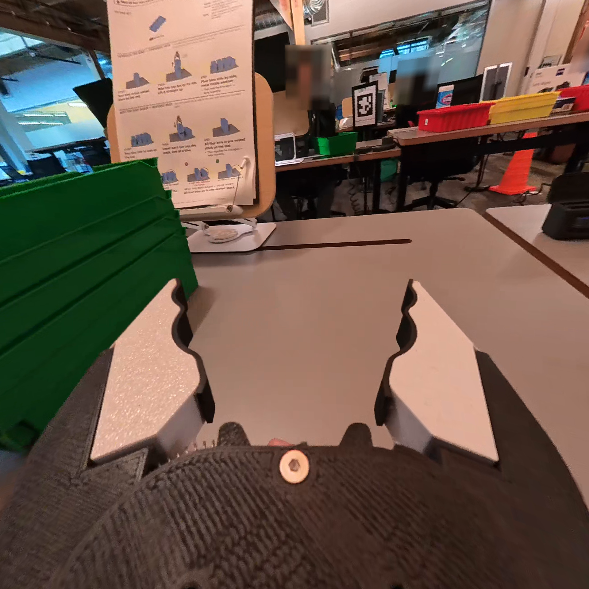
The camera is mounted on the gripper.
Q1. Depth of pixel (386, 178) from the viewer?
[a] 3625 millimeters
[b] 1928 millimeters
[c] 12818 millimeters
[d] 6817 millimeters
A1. a

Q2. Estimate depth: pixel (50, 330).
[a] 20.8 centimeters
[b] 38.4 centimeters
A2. a

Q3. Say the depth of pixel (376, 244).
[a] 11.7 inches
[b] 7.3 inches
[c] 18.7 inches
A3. c

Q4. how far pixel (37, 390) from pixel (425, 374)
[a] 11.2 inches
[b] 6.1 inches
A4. a

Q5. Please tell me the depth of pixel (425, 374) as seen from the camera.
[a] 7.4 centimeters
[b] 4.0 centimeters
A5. a

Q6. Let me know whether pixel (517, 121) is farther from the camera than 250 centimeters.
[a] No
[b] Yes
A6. a

